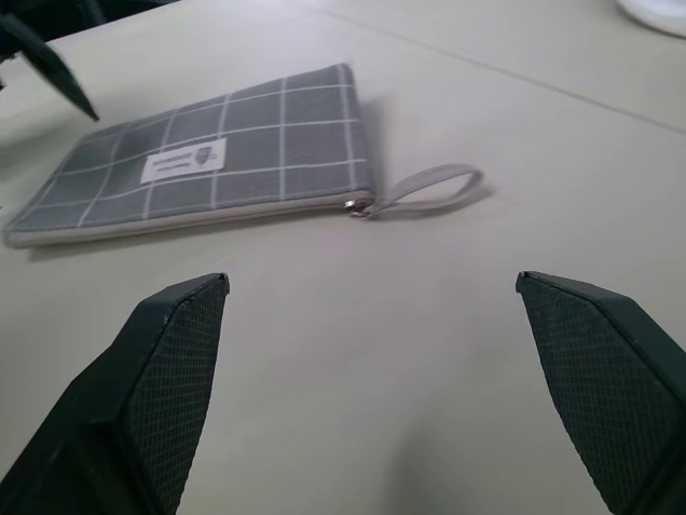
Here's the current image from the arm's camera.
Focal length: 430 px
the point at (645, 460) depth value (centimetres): 6.1
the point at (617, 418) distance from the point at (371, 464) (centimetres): 8.0
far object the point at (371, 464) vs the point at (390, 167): point at (390, 167)
